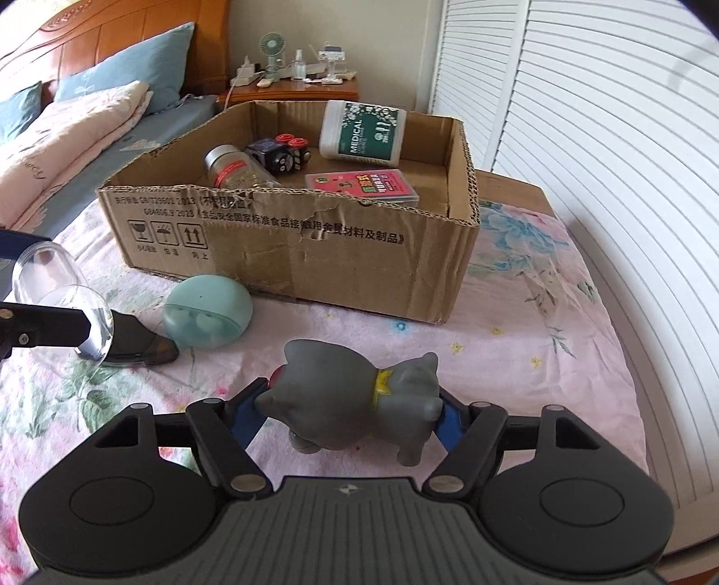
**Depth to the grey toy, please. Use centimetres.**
Roughly 12 cm from the viewpoint.

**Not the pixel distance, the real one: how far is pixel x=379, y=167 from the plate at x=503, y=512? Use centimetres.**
I can't tell, because I don't see any plate.

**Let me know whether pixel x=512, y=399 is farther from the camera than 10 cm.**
Yes.

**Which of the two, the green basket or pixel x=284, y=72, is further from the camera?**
There isn't a green basket in this view.

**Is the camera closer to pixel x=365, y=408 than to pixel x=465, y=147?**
Yes.

